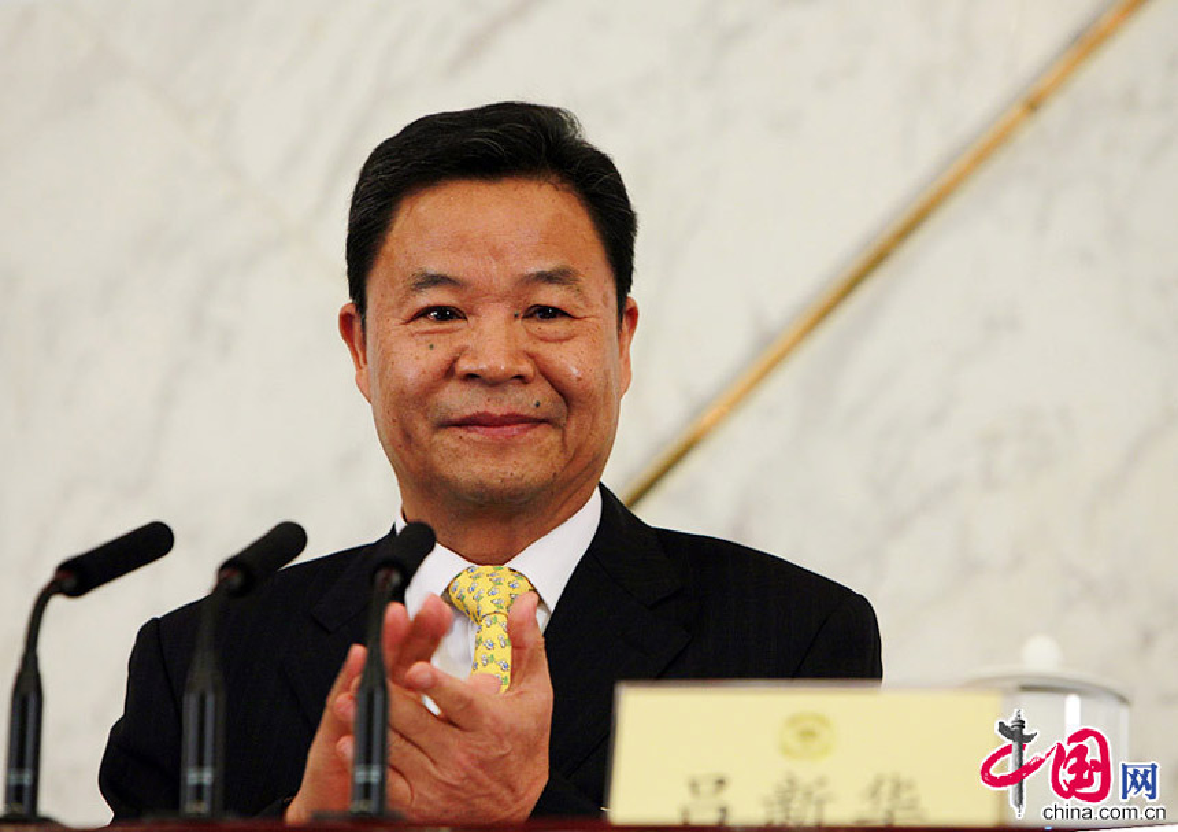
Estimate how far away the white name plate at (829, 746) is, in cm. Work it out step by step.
Edge pixels: (612, 744), (999, 744)
Real span parallel to the image plane ≈ 19.4 cm
Span in the image = 999 − 612 = 387 px
Focal length ≈ 9050 px
Distance from the camera = focal length × real span ÷ span in the image = 9050 × 19.4 ÷ 387 = 453.7 cm
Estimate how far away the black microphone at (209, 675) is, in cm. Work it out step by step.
Edge pixels: (276, 524), (183, 817)
Real span parallel to the image plane ≈ 15.7 cm
Span in the image = √((276 − 183)² + (817 − 524)²) = 307 px
Distance from the camera = focal length × real span ÷ span in the image = 9050 × 15.7 ÷ 307 = 462.8 cm
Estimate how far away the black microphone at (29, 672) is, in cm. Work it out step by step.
Edge pixels: (151, 521), (9, 823)
Real span parallel to the image plane ≈ 17.2 cm
Span in the image = √((151 − 9)² + (823 − 521)²) = 334 px
Distance from the camera = focal length × real span ÷ span in the image = 9050 × 17.2 ÷ 334 = 466.0 cm
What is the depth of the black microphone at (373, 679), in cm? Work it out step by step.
Edge pixels: (410, 523), (357, 816)
Real span parallel to the image plane ≈ 15.1 cm
Span in the image = √((410 − 357)² + (816 − 523)²) = 298 px
Distance from the camera = focal length × real span ÷ span in the image = 9050 × 15.1 ÷ 298 = 458.6 cm
